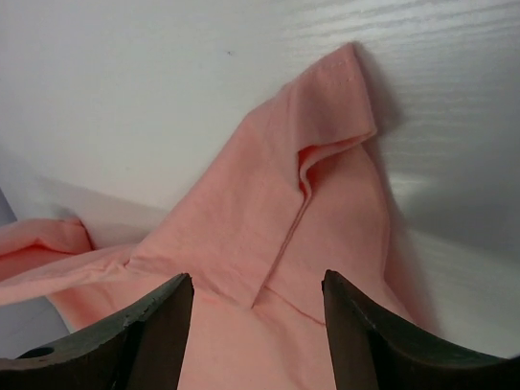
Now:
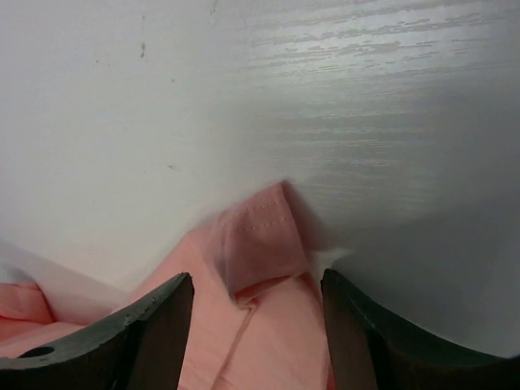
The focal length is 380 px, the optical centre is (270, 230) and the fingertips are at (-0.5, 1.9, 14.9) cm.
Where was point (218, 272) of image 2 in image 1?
[279, 145]
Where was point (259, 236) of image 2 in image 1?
[326, 94]
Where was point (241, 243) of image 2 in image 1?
[308, 103]
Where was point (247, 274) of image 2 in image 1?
[312, 134]
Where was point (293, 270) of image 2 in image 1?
[360, 134]
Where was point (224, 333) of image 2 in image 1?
[274, 233]
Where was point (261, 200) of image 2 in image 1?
[331, 60]
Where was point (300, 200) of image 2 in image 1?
[371, 62]
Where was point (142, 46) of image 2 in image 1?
out of view
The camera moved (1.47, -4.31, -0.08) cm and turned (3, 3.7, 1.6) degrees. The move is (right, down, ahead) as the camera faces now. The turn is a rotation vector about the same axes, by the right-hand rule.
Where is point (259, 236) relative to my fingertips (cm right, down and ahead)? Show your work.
In image 1: (326, 94)
Lens distortion: small
Without the rotation = (326, 94) rotated by (-3, -3.7, -1.6) degrees = (297, 116)
Parallax in y = 116 - 236 = -120 px
Pixels from centre = 116 - 230 = -114 px
Depth = (focal length × move down - pixels from centre × move ahead) / parallax = (380 × (-4.31) - (-114) × (-0.08)) / (-120) = (-1637.8 - 9.12) / (-120) = -1646.92 / (-120) = 13.7 cm
Right of the camera = (x - centre x) × depth / focal length = (259 - 270) × 13.7 / 380 = -0.4 cm
Down from the camera = (y - centre y) × depth / focal length = (236 - 230) × 13.7 / 380 = 0.2 cm
Offset = (right, down, depth) - fingertips = (-0.4, 0.2, 13.7) - (-0.5, 1.9, 14.9) = (0.1, -1.7, -1.2) cm
Between the fingers? no
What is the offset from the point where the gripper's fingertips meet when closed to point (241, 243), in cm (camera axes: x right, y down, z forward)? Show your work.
In image 1: (308, 103)
Lens distortion: small
Without the rotation = (308, 103) rotated by (-3, -3.7, -1.6) degrees = (280, 125)
Parallax in y = 125 - 243 = -118 px
Pixels from centre = 125 - 230 = -105 px
Depth = (focal length × move down - pixels from centre × move ahead) / parallax = (380 × (-4.31) - (-105) × (-0.08)) / (-118) = (-1637.8 - 8.4) / (-118) = -1646.2 / (-118) = 14.0 cm
Right of the camera = (x - centre x) × depth / focal length = (241 - 270) × 14.0 / 380 = -1.1 cm
Down from the camera = (y - centre y) × depth / focal length = (243 - 230) × 14.0 / 380 = 0.5 cm
Offset = (right, down, depth) - fingertips = (-1.1, 0.5, 14.0) - (-0.5, 1.9, 14.9) = (-0.6, -1.4, -0.9) cm
Between the fingers? maybe
